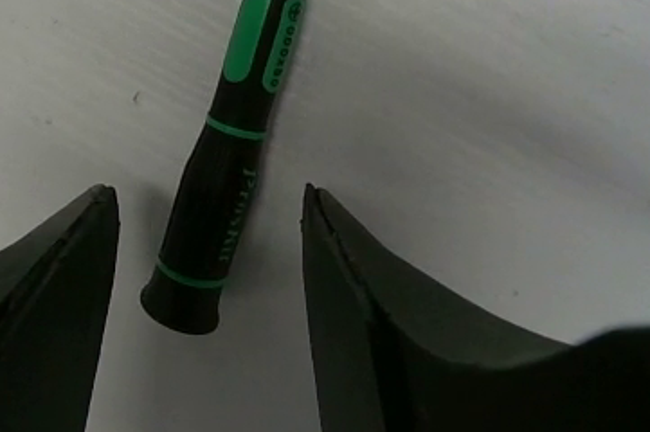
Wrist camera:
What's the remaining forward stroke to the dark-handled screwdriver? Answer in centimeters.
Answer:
0.5
